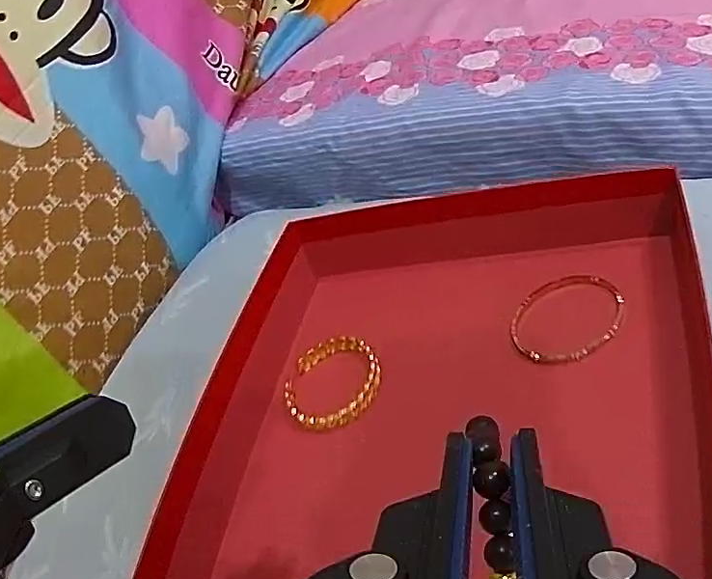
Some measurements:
distance from camera to the point at [136, 98] = 492mm
camera distance difference the point at [296, 152] vs the point at [237, 483] = 216mm
the point at [16, 260] depth value = 403mm
the point at [618, 264] behind the point at [403, 516] (depth) = 215mm
Euclidean the point at [296, 152]–the point at [618, 264] = 314mm
direct distance the point at [403, 516]–the point at [342, 403] = 231mm
